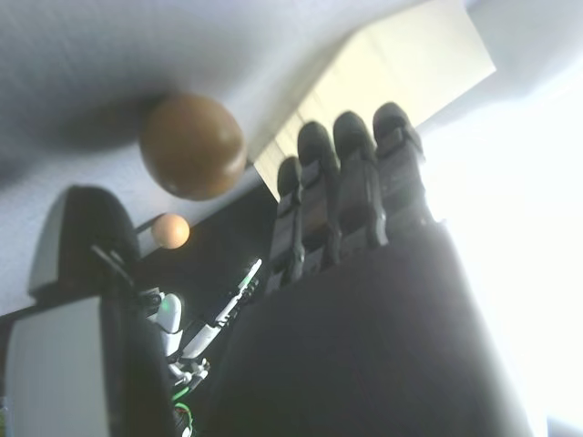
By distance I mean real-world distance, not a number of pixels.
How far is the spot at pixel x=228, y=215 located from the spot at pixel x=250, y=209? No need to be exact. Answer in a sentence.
It's about 70 mm.
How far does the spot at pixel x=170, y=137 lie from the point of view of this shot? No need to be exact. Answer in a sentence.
The spot at pixel x=170, y=137 sits about 104 mm away.
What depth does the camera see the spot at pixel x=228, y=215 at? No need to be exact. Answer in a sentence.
The camera is 929 mm from the spot at pixel x=228, y=215.
